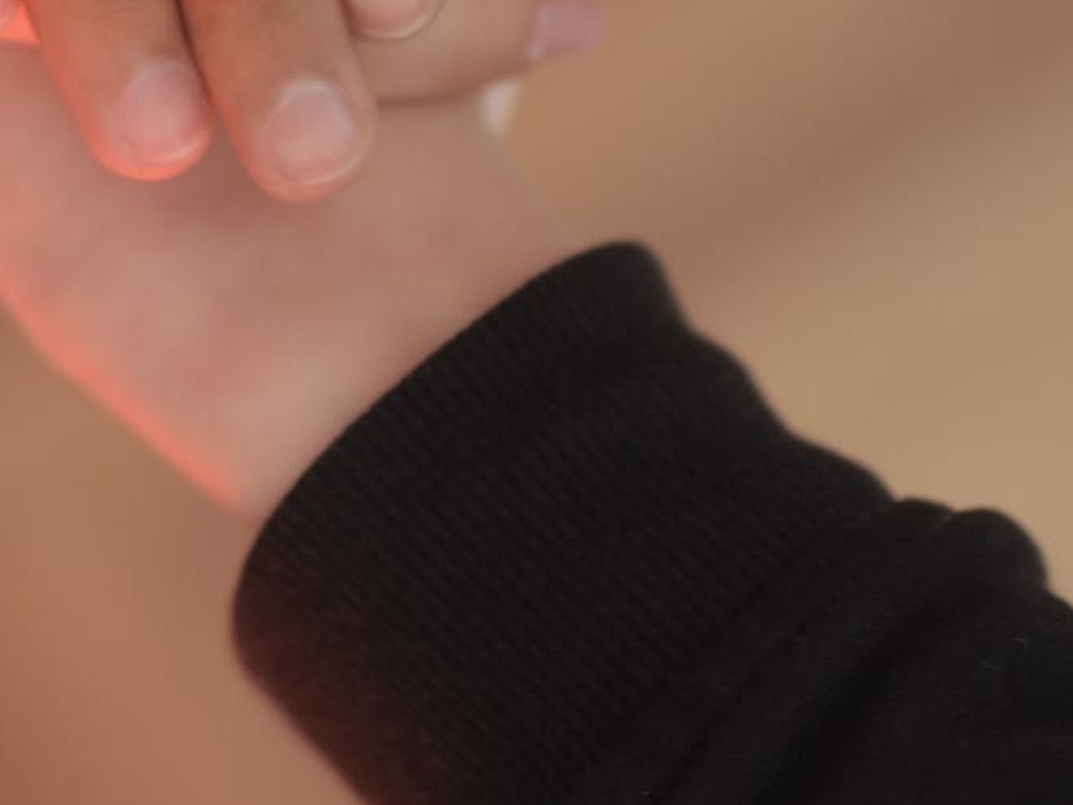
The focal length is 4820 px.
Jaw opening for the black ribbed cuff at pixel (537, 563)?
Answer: 6 centimeters
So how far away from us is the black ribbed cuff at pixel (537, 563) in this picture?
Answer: 51 centimeters
